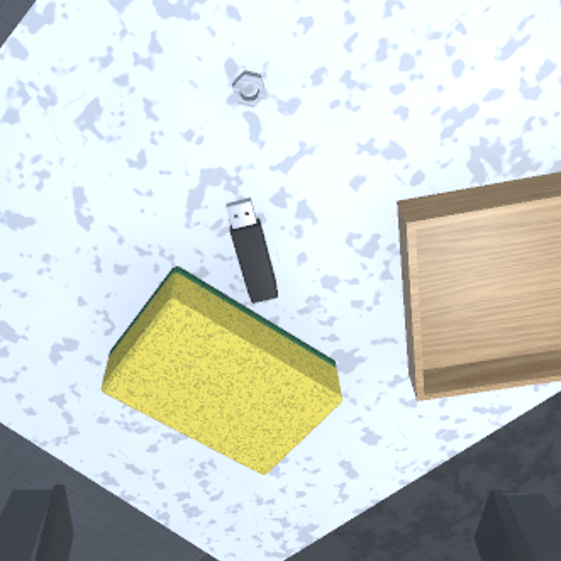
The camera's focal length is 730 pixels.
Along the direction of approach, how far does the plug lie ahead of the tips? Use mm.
221
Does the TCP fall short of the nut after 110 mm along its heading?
Yep.
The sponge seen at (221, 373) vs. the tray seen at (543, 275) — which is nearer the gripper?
sponge
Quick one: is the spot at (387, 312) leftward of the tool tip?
Nope.
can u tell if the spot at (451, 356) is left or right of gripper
right
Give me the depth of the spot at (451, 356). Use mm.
399
